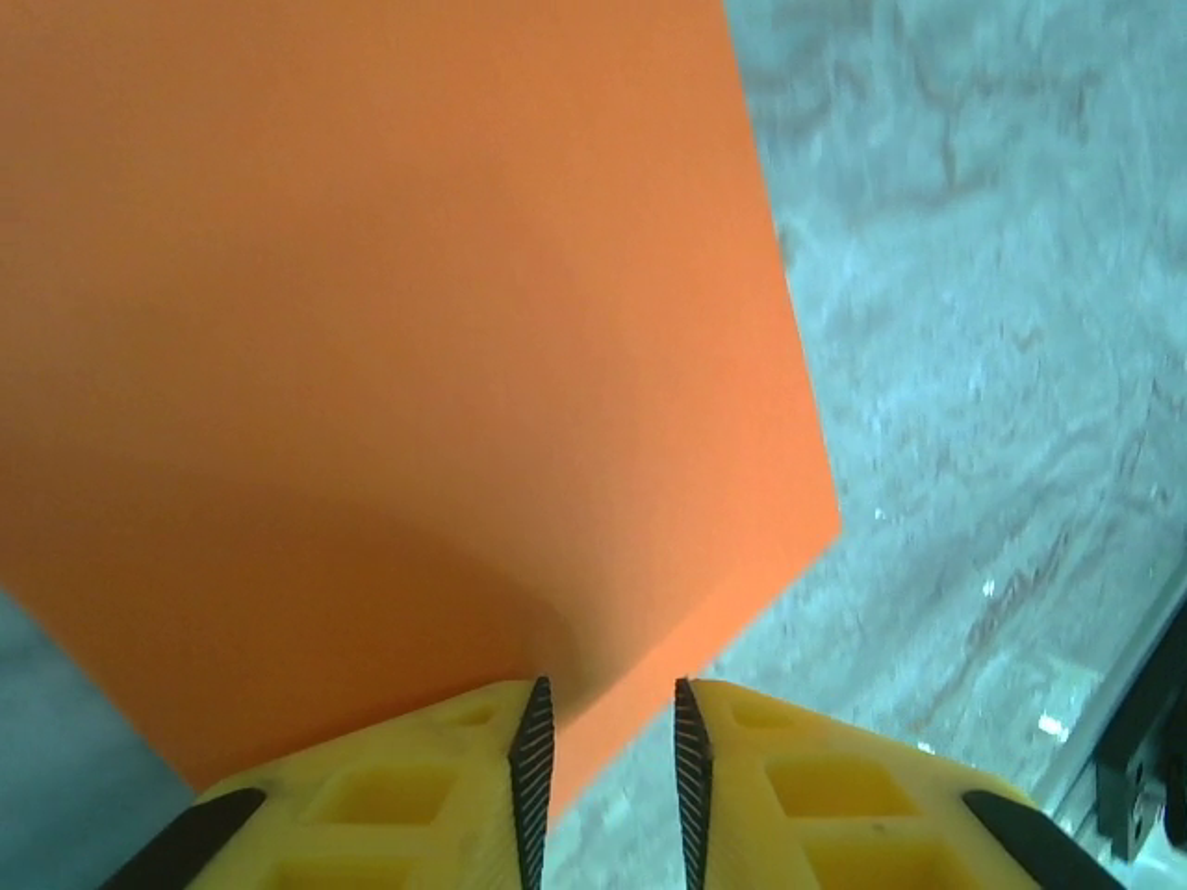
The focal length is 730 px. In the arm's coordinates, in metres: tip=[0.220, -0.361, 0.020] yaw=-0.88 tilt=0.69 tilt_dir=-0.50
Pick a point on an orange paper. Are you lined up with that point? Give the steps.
Orange paper: pixel (405, 397)
Where the gripper would land if lowered straight down: (582, 697)
Error right in the image ≈ -0.023 m
Error up in the image ≈ 0.043 m
Image right, in the arm's axes = (cos(yaw), sin(yaw)) = (cos(-0.88), sin(-0.88)) = (0.637, -0.771)
Image up, in the arm's axes = (-sin(yaw), cos(yaw)) = (0.771, 0.637)
Move = error right * image right + error up * image up = -0.023 * (0.637, -0.771) + 0.043 * (0.771, 0.637) = (0.019, 0.045) m
Goal = tip + move = (0.220, -0.361) + (0.019, 0.045) = (0.239, -0.316) m
Distance to move = sqrt(0.019^2 + 0.045^2) = 0.049 m
Lined up (within 0.02 m)? 0.049 >= 0.02, so no
